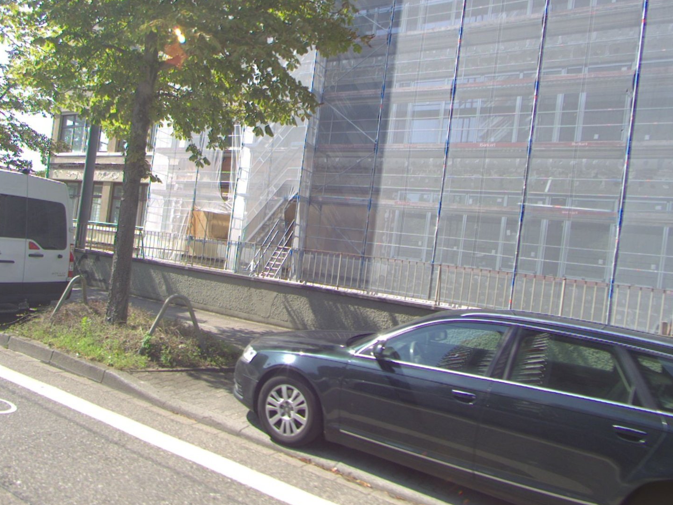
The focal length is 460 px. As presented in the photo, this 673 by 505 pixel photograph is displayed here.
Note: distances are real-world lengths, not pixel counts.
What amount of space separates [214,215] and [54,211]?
14848 millimetres

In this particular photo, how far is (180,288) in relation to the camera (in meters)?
11.2

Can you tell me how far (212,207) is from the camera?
75.3ft

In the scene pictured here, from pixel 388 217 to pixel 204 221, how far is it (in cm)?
980

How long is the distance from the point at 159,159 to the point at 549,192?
17.2 meters

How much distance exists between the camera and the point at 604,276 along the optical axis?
14.0 metres

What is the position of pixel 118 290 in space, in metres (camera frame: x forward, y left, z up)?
(6.49, 3.16, -0.52)

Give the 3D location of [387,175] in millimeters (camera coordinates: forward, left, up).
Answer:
(17096, -1828, 2675)

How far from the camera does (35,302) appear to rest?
25.0 feet

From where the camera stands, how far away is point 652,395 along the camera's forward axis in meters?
3.11

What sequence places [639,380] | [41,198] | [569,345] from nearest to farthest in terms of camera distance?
[639,380], [569,345], [41,198]

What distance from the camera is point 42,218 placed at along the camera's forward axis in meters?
7.80

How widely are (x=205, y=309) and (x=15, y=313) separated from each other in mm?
4029

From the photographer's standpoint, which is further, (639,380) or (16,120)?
(16,120)

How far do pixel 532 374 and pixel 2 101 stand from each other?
46.1ft

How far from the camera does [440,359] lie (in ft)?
16.7

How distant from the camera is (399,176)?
18.7m

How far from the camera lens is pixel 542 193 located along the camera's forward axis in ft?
53.8

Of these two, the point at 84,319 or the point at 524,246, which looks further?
the point at 524,246

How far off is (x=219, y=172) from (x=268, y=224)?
4068 millimetres

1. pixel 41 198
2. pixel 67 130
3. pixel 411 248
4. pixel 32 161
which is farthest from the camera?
pixel 67 130

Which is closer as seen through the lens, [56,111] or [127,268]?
[127,268]

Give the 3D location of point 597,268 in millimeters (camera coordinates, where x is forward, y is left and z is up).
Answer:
(14143, -7547, -461)
